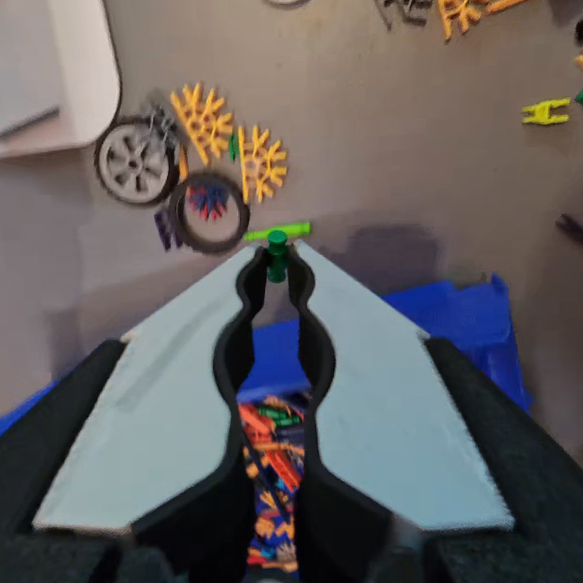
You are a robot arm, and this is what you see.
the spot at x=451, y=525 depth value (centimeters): 6.3
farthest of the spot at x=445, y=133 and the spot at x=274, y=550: spot at x=274, y=550
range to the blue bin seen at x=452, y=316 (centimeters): 20.5
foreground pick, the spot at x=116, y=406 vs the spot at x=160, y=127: spot at x=116, y=406
